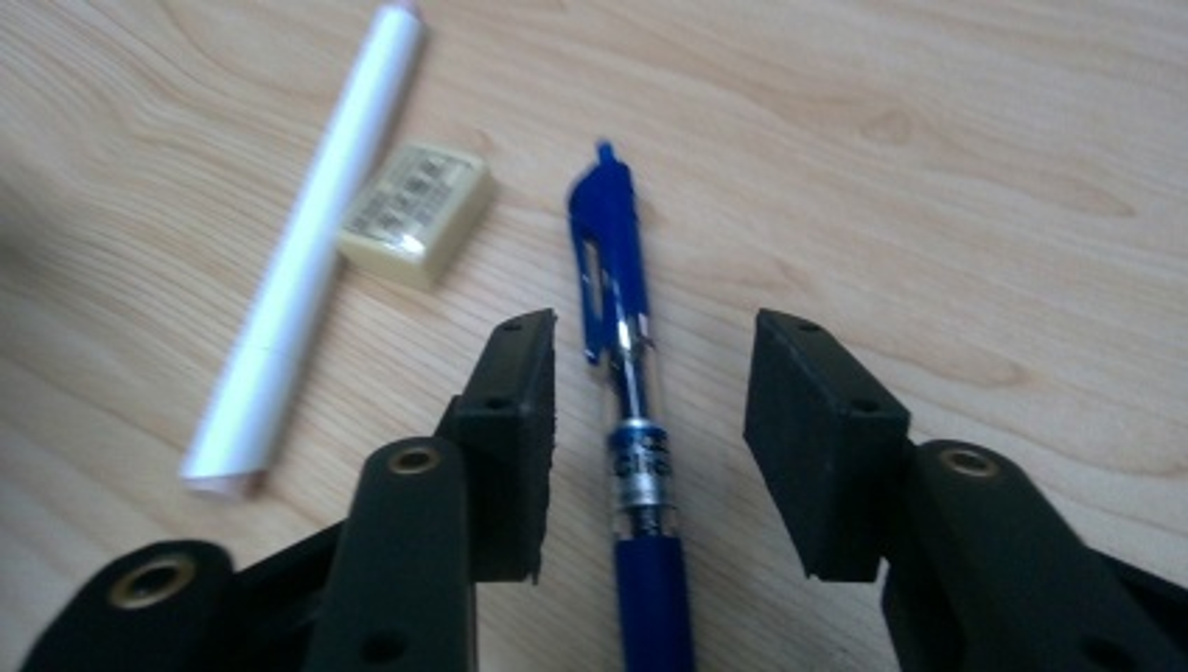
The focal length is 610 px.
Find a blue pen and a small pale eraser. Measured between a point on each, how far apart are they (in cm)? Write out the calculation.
Blue pen: pixel (629, 407), depth ≈ 11.4 cm
Small pale eraser: pixel (416, 214), depth ≈ 13.3 cm
Difference across the image ≈ 6.1 cm
Depth difference = 13.3 - 11.4 = 1.9 cm
Straight-line distance = √(difference across the image² + depth difference²) = √(6.1² + 1.9²) = 6.4 cm
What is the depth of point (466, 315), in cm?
13.5
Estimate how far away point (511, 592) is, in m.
0.106
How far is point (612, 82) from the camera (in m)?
0.173
